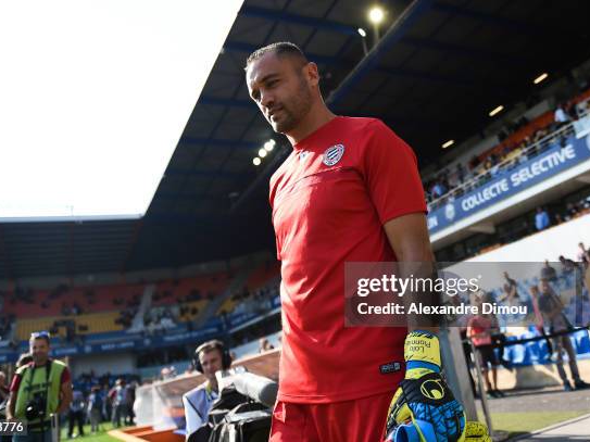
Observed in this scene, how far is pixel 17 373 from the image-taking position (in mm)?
5577

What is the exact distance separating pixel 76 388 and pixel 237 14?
21908 millimetres

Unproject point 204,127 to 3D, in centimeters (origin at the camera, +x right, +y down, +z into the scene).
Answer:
(-370, -383, 2107)

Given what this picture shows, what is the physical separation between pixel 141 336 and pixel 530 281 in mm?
31353

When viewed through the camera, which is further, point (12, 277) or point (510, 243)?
point (12, 277)

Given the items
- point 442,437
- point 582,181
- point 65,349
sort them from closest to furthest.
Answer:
point 442,437, point 582,181, point 65,349

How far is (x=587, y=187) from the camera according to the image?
1593 cm

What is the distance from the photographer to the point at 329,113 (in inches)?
75.0

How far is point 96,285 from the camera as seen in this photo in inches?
1540

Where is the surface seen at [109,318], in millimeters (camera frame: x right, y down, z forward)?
(-13052, 6868, 35995)

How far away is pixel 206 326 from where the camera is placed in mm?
33579

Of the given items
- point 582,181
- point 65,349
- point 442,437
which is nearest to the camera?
point 442,437

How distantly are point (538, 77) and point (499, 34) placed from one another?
419 cm

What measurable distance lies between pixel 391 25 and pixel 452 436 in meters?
16.3

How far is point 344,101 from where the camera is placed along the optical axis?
19.4 meters

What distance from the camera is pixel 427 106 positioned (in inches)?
826

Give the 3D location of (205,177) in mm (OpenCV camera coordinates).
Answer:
(-4505, -2196, 25993)

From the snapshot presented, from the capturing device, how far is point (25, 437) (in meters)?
5.28

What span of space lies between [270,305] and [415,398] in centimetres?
2870

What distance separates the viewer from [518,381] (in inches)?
375

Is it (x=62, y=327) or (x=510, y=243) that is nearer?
(x=510, y=243)

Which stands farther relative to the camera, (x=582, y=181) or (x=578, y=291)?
(x=582, y=181)

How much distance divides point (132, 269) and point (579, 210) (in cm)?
3264
